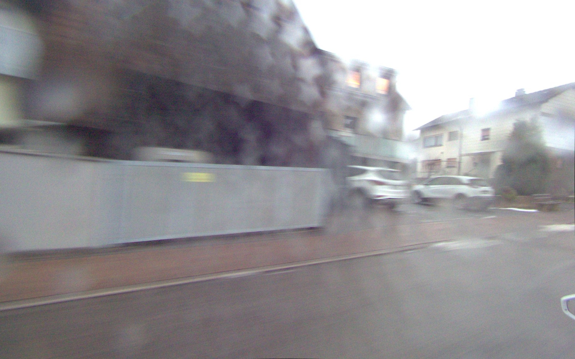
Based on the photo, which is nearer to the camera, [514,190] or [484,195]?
[484,195]

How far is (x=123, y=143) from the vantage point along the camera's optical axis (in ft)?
34.2

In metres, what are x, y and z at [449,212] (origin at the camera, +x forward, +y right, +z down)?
(11.93, 6.48, 1.20)

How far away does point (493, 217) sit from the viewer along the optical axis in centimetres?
1134

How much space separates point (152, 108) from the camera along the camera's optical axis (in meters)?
10.8

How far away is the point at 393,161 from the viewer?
20.1 metres

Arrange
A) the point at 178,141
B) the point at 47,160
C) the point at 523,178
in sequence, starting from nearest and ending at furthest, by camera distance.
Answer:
the point at 47,160 < the point at 178,141 < the point at 523,178

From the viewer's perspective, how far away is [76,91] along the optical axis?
18.3 ft

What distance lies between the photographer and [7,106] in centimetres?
781

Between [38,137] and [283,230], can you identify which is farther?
[283,230]

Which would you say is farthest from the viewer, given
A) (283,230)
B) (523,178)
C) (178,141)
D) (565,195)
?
(565,195)

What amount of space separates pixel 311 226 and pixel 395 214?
12.8 feet

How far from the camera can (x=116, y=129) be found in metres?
5.96

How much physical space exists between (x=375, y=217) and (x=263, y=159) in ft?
15.9

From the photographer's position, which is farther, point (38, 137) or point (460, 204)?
point (460, 204)

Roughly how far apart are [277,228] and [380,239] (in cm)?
262

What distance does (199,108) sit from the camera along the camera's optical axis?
10.1 metres

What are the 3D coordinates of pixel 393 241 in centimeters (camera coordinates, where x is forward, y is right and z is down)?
(709, 249, 138)

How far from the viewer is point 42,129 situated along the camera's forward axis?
537 centimetres

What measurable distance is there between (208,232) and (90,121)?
3207mm

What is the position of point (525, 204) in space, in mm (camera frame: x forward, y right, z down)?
(15882, 12701, 1190)

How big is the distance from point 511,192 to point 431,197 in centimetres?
474

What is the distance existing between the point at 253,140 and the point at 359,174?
4769mm
